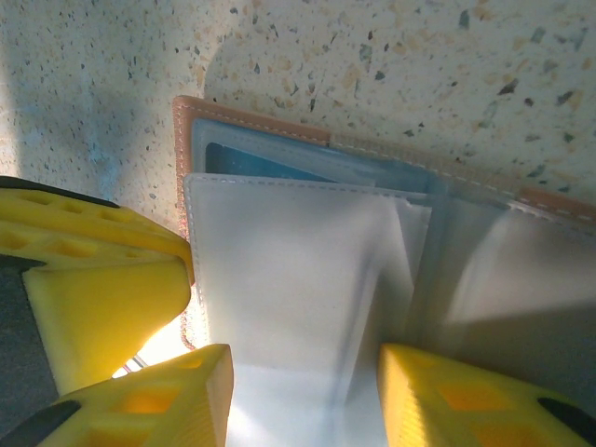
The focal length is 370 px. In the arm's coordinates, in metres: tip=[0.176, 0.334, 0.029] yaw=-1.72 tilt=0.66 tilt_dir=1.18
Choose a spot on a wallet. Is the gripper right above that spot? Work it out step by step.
Wallet: pixel (340, 246)
Going straight down, the gripper lands at: (324, 345)
Gap right in the picture ~ 0.005 m
Gap up in the picture ~ 0.030 m
Picture right, in the arm's axes = (cos(yaw), sin(yaw)) = (cos(-1.72), sin(-1.72)) = (-0.149, -0.989)
Picture up, in the arm's axes = (-sin(yaw), cos(yaw)) = (0.989, -0.149)
Move = gap right * picture right + gap up * picture up = 0.005 * (-0.149, -0.989) + 0.030 * (0.989, -0.149) = (0.029, -0.009) m
New position = tip + move = (0.176, 0.334) + (0.029, -0.009) = (0.205, 0.325) m
Distance to move = sqrt(0.029**2 + (-0.009)**2) = 0.030 m
Lined up (within 0.02 m)? 0.030 >= 0.02, so no
